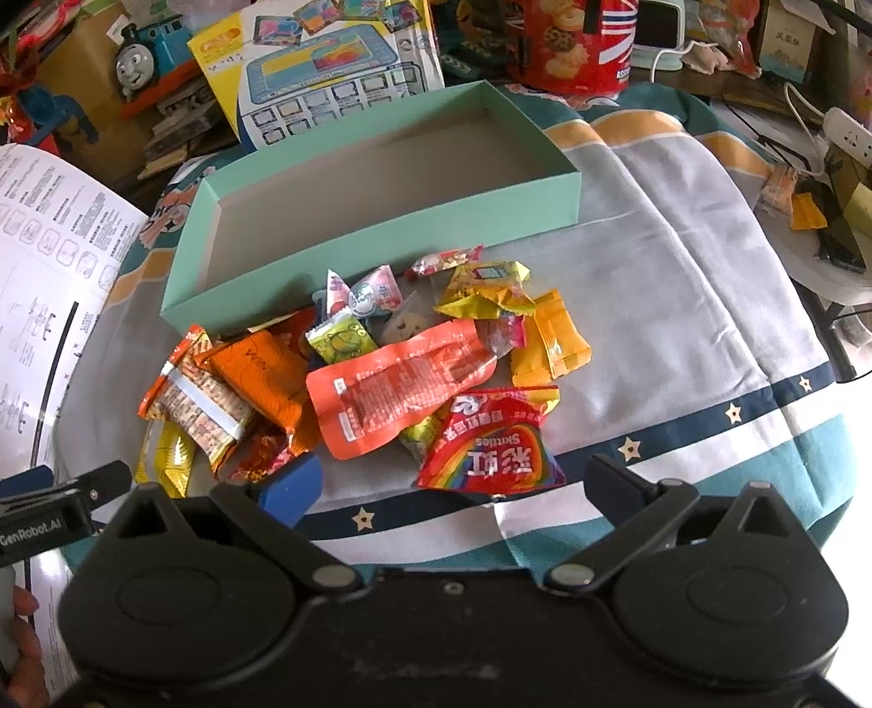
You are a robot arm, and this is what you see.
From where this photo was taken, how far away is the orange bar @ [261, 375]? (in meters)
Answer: 0.264m from the camera.
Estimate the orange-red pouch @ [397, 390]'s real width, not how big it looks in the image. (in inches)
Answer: Just about 2.1in.
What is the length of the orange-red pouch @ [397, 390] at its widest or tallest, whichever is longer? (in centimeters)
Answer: close to 12.1cm
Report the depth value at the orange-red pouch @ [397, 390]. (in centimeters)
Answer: Depth: 24.7cm.
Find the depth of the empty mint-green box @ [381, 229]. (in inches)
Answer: I'd say 11.9in.
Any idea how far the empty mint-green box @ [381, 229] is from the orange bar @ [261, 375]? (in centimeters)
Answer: The distance is about 14.2cm.
